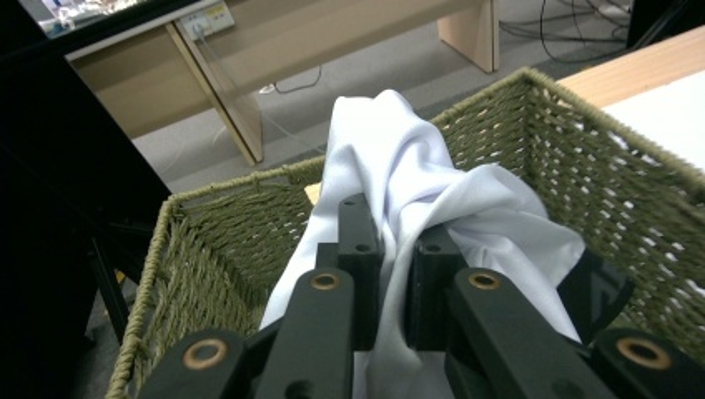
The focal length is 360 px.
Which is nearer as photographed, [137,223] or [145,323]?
[145,323]

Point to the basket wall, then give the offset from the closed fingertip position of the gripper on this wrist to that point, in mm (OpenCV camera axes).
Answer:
[582, 167], offset (124, -27, 94)

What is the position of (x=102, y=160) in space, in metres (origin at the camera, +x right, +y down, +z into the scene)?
(-0.752, -0.120, 1.077)

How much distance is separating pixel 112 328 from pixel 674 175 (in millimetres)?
1411

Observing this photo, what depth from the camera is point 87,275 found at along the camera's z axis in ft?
3.648

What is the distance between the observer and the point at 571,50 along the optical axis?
160.4 cm

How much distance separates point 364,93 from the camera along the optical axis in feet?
6.536

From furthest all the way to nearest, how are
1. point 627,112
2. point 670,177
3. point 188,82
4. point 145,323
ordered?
point 188,82
point 627,112
point 145,323
point 670,177

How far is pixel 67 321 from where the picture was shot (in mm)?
1012

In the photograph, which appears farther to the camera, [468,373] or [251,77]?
[251,77]

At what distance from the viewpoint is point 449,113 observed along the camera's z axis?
241 millimetres

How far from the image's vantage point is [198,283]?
23.7 centimetres

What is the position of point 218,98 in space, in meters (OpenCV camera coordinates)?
(-0.582, -0.441, 1.565)

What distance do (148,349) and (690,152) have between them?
16.43 inches

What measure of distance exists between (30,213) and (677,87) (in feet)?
4.497

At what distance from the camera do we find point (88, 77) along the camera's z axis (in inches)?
55.84

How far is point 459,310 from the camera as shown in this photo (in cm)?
6.9

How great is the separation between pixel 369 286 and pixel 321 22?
159.2 cm
